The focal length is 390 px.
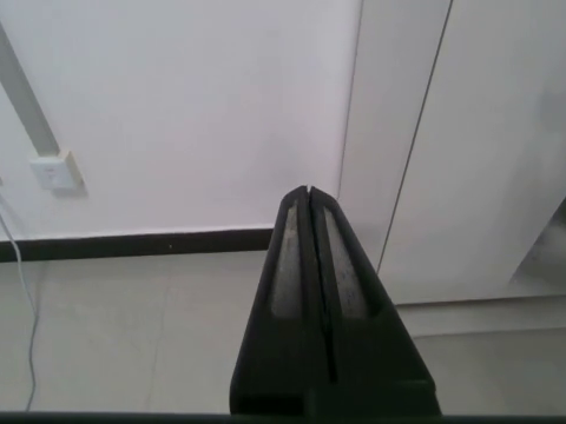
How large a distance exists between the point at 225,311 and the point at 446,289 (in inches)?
14.58

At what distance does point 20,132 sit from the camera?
1.870 feet

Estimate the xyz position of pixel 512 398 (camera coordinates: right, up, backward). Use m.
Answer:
(0.365, -0.298, -0.611)

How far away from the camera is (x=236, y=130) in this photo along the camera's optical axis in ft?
1.987

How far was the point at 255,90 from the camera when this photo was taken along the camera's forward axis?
0.568 metres

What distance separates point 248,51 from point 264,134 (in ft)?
0.431

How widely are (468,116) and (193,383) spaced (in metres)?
0.540

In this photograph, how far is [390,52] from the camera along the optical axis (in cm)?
40.8

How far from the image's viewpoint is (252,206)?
71.0 centimetres

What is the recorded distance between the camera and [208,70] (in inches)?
21.39

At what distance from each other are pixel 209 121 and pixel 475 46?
1.268 feet

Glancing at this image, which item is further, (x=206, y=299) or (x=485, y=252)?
(x=206, y=299)

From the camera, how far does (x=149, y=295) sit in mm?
705

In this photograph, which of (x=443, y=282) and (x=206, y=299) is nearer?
(x=443, y=282)

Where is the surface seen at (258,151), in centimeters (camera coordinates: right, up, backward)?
(-4.2, 10.0, -63.5)

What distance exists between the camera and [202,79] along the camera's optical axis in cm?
55.1
